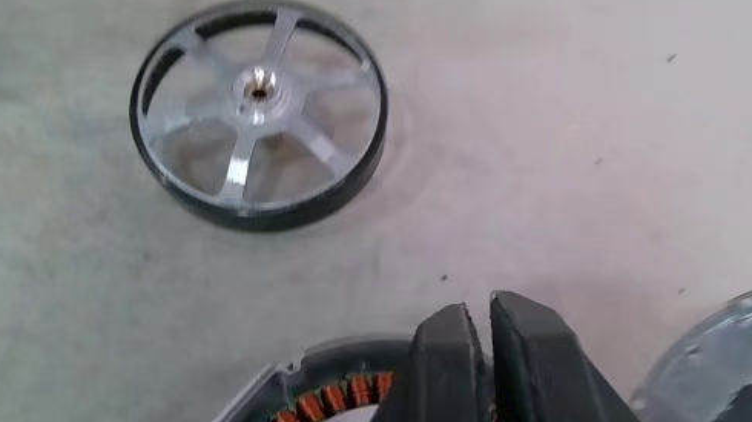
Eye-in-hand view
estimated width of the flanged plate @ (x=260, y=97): 8.4 cm
